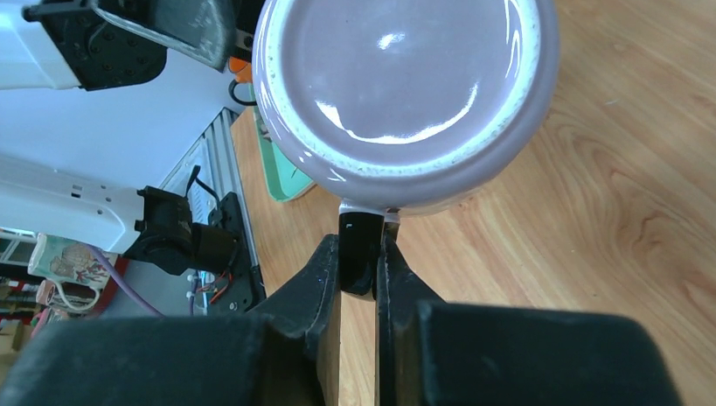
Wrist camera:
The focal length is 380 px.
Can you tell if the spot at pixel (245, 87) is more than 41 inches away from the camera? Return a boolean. false
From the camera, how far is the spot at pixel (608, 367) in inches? 1.2
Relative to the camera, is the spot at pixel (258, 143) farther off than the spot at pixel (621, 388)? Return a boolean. true
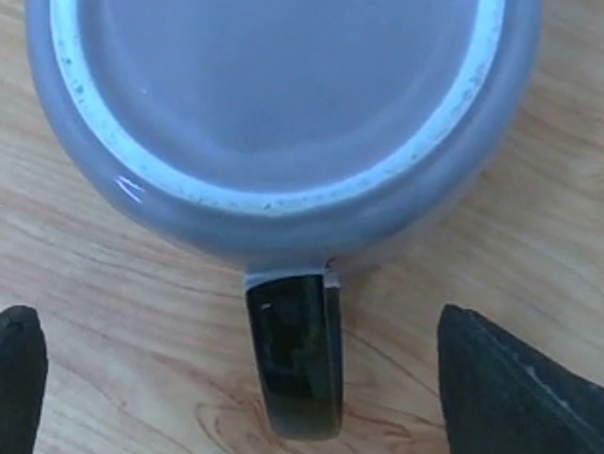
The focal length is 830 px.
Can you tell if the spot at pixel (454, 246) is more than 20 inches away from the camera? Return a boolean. false
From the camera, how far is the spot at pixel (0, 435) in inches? 4.7
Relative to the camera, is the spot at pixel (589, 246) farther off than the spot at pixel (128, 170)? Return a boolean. true
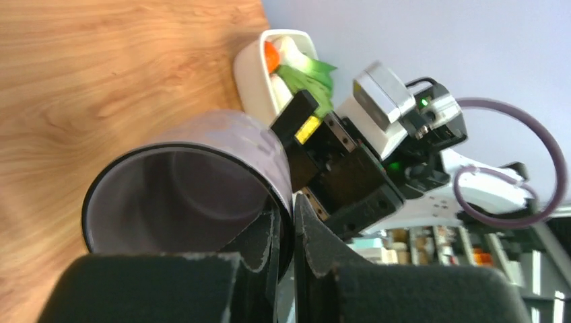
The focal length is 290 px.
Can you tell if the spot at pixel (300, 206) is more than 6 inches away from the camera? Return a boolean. false
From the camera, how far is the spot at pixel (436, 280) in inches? 1.3
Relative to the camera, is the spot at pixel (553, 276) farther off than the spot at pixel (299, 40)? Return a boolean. true
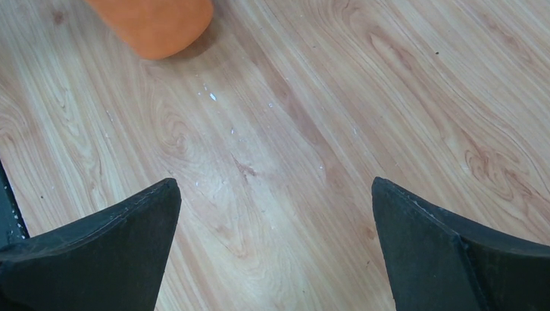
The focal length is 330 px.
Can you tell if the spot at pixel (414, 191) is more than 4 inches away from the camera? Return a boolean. true
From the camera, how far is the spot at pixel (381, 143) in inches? 10.3
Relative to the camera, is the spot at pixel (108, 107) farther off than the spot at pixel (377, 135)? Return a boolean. true
